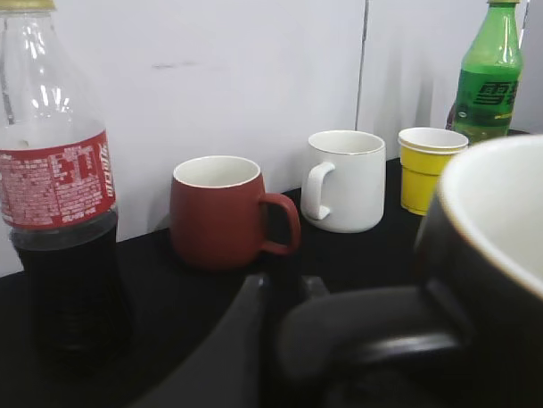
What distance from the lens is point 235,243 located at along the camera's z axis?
0.37 meters

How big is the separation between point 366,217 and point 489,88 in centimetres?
19.5

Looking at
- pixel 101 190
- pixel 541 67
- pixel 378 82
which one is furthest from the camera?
pixel 541 67

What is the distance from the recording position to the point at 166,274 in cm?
38.0

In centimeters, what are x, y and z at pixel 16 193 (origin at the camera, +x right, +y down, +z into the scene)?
(-12.9, -0.6, 22.4)

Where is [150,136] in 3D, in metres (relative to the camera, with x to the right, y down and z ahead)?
(-0.114, -0.064, 0.412)

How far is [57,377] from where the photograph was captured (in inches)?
11.03

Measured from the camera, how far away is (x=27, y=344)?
0.31 m

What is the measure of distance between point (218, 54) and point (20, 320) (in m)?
0.28

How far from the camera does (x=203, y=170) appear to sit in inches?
16.12

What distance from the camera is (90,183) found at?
9.32 inches

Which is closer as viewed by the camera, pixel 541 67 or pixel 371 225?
pixel 371 225

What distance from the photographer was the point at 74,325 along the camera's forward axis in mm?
265

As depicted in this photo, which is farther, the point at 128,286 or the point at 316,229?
the point at 316,229

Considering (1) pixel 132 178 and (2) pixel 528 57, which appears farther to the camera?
(2) pixel 528 57

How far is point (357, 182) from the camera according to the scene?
1.425 ft

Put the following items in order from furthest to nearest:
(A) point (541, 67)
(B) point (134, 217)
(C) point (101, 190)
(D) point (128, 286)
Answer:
(A) point (541, 67) > (B) point (134, 217) > (D) point (128, 286) > (C) point (101, 190)

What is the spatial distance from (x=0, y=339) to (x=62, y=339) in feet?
0.25

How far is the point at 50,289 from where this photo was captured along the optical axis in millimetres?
253

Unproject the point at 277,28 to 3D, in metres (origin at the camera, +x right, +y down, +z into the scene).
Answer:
(0.007, -0.186, 0.460)

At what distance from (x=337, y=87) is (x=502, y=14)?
0.624 feet

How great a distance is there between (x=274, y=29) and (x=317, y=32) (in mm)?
64

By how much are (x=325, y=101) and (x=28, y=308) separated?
1.261 ft
